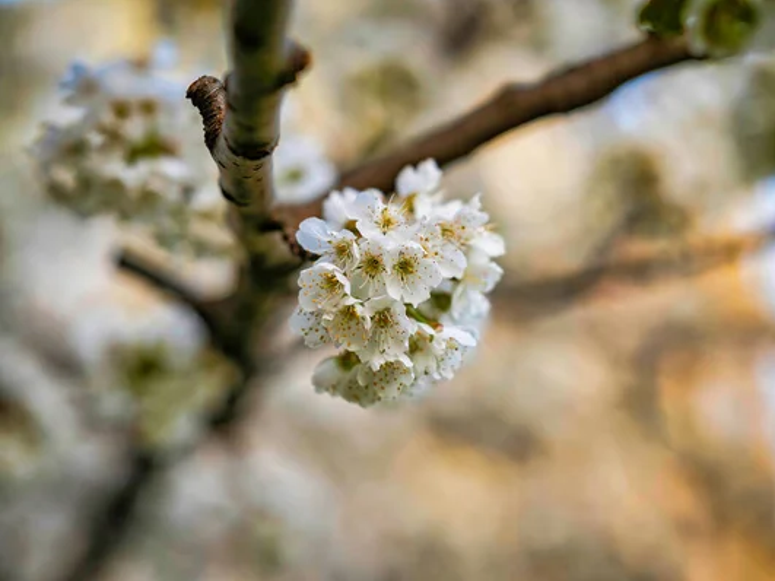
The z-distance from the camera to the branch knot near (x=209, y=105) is 34 cm.
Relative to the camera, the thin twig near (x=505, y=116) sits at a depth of 43 cm.
